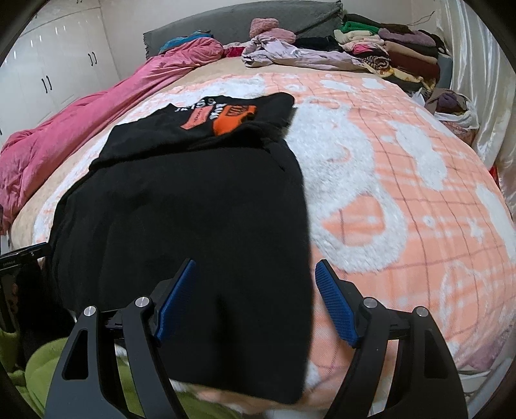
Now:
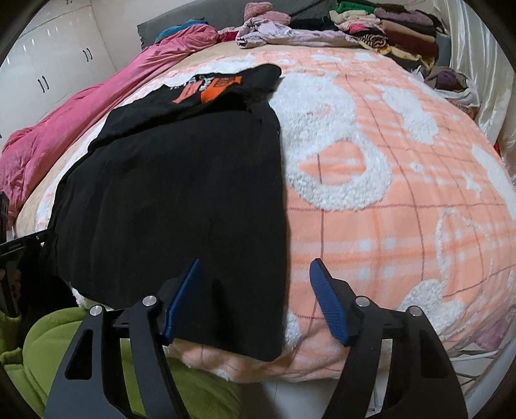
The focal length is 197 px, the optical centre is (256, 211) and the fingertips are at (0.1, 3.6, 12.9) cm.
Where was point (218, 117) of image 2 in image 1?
[234, 155]
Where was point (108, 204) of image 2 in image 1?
[116, 244]
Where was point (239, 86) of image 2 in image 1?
[254, 118]
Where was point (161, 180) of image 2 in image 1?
[176, 227]
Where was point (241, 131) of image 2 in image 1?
[262, 178]
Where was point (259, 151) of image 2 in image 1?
[283, 205]
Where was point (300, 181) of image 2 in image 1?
[324, 242]
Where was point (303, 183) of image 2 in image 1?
[328, 243]
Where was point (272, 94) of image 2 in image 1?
[287, 129]
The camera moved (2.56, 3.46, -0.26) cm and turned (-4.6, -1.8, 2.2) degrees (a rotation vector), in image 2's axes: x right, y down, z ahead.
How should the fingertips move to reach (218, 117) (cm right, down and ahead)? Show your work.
Match in image 1: (234, 155)
Lens distortion: too large to triangulate
Estimated depth ≈ 22.4 cm
Right of the camera ≈ -4.8 cm
Down from the camera ≈ -11.9 cm
Offset = (right, down, depth) − fingertips = (-4.8, -11.9, 22.4) − (0.1, 3.6, 12.9) = (-4.9, -15.5, 9.5) cm
Is that point where the fingertips would close? no
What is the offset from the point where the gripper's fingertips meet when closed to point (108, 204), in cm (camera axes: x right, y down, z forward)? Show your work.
Match in image 1: (116, 244)
Lens distortion: too large to triangulate
Estimated depth ≈ 17.3 cm
Right of the camera ≈ -16.4 cm
Down from the camera ≈ -0.8 cm
Offset = (right, down, depth) − fingertips = (-16.4, -0.8, 17.3) − (0.1, 3.6, 12.9) = (-16.5, -4.4, 4.4) cm
Is that point where the fingertips would close? no
